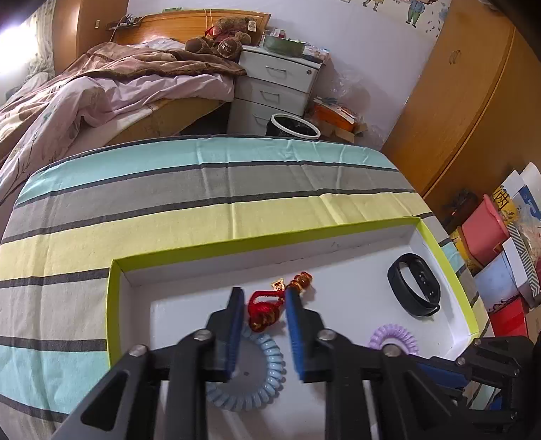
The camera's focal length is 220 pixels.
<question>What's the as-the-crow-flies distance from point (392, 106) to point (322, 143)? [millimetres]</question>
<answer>roughly 1365 mm</answer>
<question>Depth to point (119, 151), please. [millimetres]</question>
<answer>roughly 196 mm</answer>
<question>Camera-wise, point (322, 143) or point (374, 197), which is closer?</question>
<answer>point (374, 197)</answer>
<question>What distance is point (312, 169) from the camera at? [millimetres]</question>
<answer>roughly 255 mm</answer>
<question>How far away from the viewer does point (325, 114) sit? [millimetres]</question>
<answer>roughly 1181 mm</answer>
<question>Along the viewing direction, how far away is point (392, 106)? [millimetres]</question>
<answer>roughly 1192 mm</answer>
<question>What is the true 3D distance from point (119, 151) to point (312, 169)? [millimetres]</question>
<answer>roughly 231 mm</answer>
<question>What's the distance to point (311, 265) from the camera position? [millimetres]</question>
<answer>roughly 161 mm</answer>
